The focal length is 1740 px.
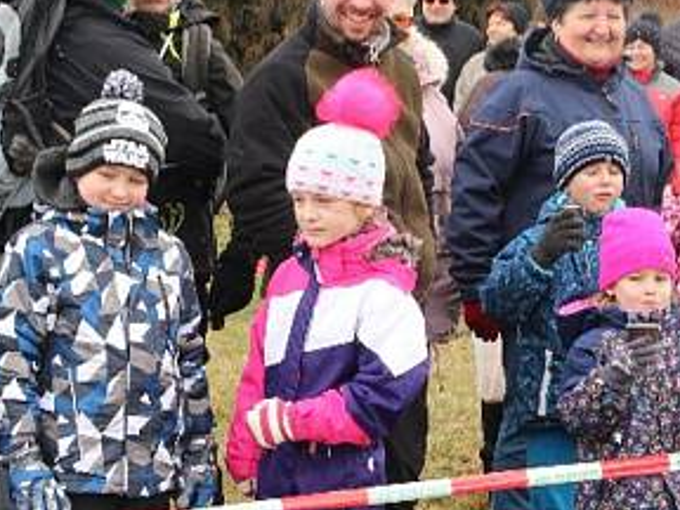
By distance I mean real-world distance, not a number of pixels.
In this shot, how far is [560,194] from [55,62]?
1.62 metres

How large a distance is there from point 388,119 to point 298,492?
3.48 feet

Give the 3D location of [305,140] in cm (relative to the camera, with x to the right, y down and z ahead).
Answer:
(-9, -30, 460)

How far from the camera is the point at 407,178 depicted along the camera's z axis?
17.6ft

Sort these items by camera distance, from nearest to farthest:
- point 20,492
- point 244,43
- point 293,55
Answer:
point 20,492 < point 293,55 < point 244,43

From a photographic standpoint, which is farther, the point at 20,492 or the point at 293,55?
the point at 293,55

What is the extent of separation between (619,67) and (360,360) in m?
1.80

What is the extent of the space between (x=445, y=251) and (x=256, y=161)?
2.87 ft

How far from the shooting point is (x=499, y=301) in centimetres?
543

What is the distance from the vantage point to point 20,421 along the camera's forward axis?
172 inches

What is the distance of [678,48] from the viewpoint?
1196 cm

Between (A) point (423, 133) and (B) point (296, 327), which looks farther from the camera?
(A) point (423, 133)

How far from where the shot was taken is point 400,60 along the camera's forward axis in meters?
5.58

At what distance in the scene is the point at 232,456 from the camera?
4652 mm

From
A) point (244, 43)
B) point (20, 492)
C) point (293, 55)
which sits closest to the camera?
point (20, 492)

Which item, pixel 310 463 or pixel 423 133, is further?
pixel 423 133

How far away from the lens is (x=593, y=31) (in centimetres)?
570

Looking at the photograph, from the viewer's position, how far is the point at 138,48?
5042mm

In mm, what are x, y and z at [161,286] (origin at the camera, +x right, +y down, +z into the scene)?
(-470, 84, 4550)

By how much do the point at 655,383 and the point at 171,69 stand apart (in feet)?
5.82

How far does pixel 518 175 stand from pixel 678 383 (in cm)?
104

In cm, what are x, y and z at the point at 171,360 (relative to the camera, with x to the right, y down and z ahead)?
(-44, 28, 455)

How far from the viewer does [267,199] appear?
5.25m
